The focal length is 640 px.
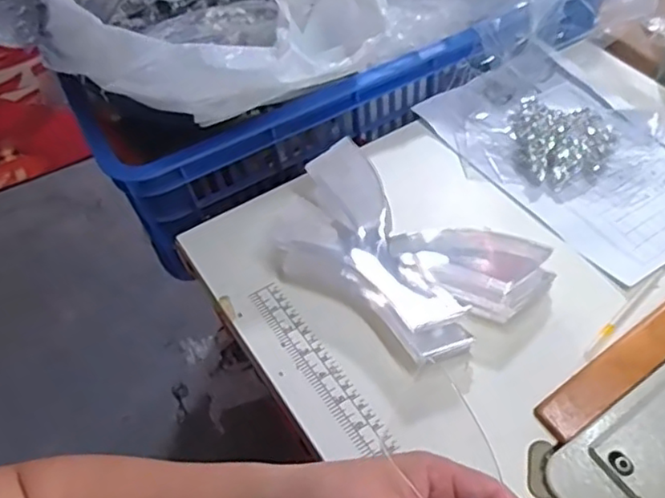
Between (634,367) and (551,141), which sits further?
(551,141)

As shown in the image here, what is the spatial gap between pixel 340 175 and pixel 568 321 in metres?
0.23

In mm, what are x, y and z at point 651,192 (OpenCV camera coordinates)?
(299, -53, 584)

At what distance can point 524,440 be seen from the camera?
17.68 inches

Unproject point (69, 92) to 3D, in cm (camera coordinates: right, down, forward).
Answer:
(-24.1, -14.3, 60.7)

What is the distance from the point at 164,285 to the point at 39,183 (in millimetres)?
574

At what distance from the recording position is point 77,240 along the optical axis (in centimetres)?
161.2

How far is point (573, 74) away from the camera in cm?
69.4

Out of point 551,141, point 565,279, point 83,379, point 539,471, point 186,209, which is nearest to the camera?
point 539,471

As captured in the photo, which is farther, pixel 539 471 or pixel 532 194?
pixel 532 194

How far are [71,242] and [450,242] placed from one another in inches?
51.60

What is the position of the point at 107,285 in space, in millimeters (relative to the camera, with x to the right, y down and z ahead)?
(-514, 85, 1496)

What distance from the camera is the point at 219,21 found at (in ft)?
1.92

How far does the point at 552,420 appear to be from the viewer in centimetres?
45.3

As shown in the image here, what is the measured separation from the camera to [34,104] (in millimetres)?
1970

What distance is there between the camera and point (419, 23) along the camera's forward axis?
0.66 metres

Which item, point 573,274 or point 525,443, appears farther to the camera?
point 573,274

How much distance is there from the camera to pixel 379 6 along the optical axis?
527mm

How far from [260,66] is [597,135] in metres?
0.33

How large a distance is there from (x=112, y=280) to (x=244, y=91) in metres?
1.07

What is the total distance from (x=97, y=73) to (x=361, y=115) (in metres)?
0.26

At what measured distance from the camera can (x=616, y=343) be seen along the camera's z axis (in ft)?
1.57

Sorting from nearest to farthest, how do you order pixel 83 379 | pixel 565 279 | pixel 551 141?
1. pixel 565 279
2. pixel 551 141
3. pixel 83 379
